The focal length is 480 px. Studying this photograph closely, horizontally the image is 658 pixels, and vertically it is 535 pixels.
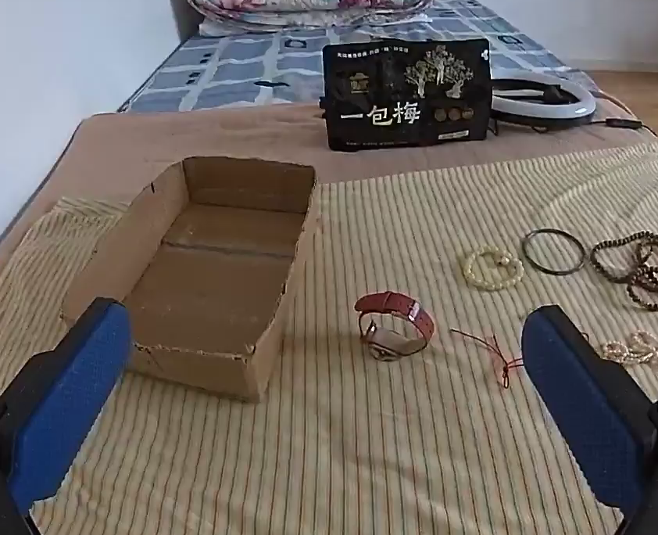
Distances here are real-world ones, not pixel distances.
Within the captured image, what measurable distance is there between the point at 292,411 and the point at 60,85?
0.645 meters

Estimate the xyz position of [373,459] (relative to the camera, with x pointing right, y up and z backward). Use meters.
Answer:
(0.030, -0.134, -0.314)

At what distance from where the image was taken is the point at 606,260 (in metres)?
0.451

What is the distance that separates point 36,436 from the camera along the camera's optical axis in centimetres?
7.1

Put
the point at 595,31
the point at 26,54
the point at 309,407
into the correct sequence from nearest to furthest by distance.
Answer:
the point at 309,407 → the point at 26,54 → the point at 595,31

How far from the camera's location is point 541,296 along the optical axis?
0.421 metres

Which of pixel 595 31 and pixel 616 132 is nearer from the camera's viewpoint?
pixel 616 132

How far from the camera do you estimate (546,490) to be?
0.922ft

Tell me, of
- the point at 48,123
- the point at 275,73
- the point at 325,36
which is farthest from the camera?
the point at 325,36

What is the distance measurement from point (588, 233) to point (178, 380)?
43.9cm

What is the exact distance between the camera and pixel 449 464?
30.7 cm

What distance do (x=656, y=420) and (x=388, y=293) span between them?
0.289 metres

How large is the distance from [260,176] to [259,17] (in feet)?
3.040

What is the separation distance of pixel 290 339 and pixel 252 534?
0.168m

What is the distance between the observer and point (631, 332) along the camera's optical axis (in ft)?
1.236

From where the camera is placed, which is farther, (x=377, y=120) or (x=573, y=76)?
(x=573, y=76)

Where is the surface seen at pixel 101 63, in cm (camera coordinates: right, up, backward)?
(-44.0, 37.2, -78.8)

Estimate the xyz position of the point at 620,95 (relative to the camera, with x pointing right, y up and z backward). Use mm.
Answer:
(1270, 676, -1704)

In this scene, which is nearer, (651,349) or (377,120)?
(651,349)

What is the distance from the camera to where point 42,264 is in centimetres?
44.5

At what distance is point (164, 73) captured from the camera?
0.977 metres

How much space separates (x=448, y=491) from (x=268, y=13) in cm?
128.3

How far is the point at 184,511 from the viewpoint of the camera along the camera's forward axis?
280 mm
